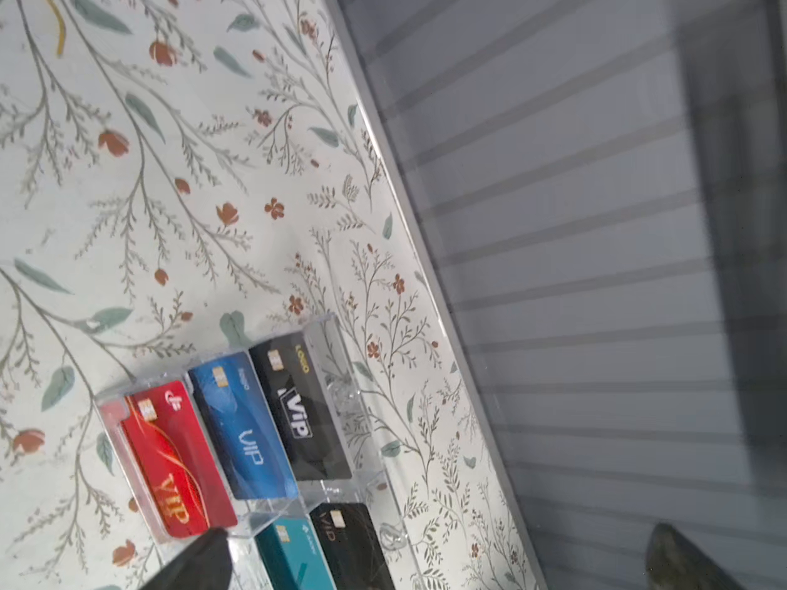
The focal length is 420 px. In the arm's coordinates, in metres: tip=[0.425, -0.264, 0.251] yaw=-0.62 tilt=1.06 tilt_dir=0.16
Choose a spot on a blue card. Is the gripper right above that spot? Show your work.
Blue card: at (233, 407)
Spot straight below the gripper: (96, 463)
Error right in the picture ≈ 0.046 m
Error up in the picture ≈ 0.028 m
Picture right, in the arm's axes = (cos(yaw), sin(yaw)) = (cos(-0.62), sin(-0.62)) = (0.814, -0.581)
Picture up, in the arm's axes = (-sin(yaw), cos(yaw)) = (0.581, 0.814)
Move = error right × picture right + error up × picture up = 0.046 × (0.814, -0.581) + 0.028 × (0.581, 0.814) = (0.054, -0.004) m
Target = tip + move = (0.425, -0.264) + (0.054, -0.004) = (0.479, -0.268) m
Length of the move = √(0.054² + (-0.004)²) = 0.054 m
Lined up (within 0.02 m)? 0.054 ≥ 0.02, so no
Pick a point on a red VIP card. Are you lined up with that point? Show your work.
Red VIP card: at (166, 436)
Spot straight below the gripper: (96, 463)
Error right in the picture ≈ 0.022 m
Error up in the picture ≈ 0.014 m
Picture right, in the arm's axes = (cos(yaw), sin(yaw)) = (cos(-0.62), sin(-0.62)) = (0.814, -0.581)
Picture up, in the arm's axes = (-sin(yaw), cos(yaw)) = (0.581, 0.814)
Move = error right × picture right + error up × picture up = 0.022 × (0.814, -0.581) + 0.014 × (0.581, 0.814) = (0.026, -0.001) m
Target = tip + move = (0.425, -0.264) + (0.026, -0.001) = (0.451, -0.265) m
Length of the move = √(0.026² + (-0.001)²) = 0.026 m
Lined up (within 0.02 m)? 0.026 ≥ 0.02, so no
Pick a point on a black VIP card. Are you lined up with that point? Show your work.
Black VIP card: at (287, 373)
Spot straight below the gripper: (96, 463)
Error right in the picture ≈ 0.064 m
Error up in the picture ≈ 0.047 m
Picture right, in the arm's axes = (cos(yaw), sin(yaw)) = (cos(-0.62), sin(-0.62)) = (0.814, -0.581)
Picture up, in the arm's axes = (-sin(yaw), cos(yaw)) = (0.581, 0.814)
Move = error right × picture right + error up × picture up = 0.064 × (0.814, -0.581) + 0.047 × (0.581, 0.814) = (0.079, 0.001) m
Target = tip + move = (0.425, -0.264) + (0.079, 0.001) = (0.504, -0.263) m
Length of the move = √(0.079² + 0.001²) = 0.079 m
Lined up (within 0.02 m)? 0.079 ≥ 0.02, so no
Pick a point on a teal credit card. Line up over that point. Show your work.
Teal credit card: at (295, 566)
Spot straight below the gripper: (96, 463)
Error right in the picture ≈ 0.094 m
Error up in the picture ≈ -0.062 m
Picture right, in the arm's axes = (cos(yaw), sin(yaw)) = (cos(-0.62), sin(-0.62)) = (0.814, -0.581)
Picture up, in the arm's axes = (-sin(yaw), cos(yaw)) = (0.581, 0.814)
Move = error right × picture right + error up × picture up = 0.094 × (0.814, -0.581) + (-0.062) × (0.581, 0.814) = (0.040, -0.105) m
Target = tip + move = (0.425, -0.264) + (0.040, -0.105) = (0.465, -0.369) m
Length of the move = √(0.040² + (-0.105)²) = 0.112 m
Lined up already (within 0.02 m)? 0.112 ≥ 0.02, so no
